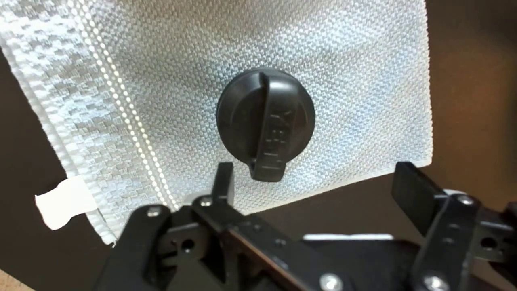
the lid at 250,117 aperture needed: 0.074 m
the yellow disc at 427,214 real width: not in the image
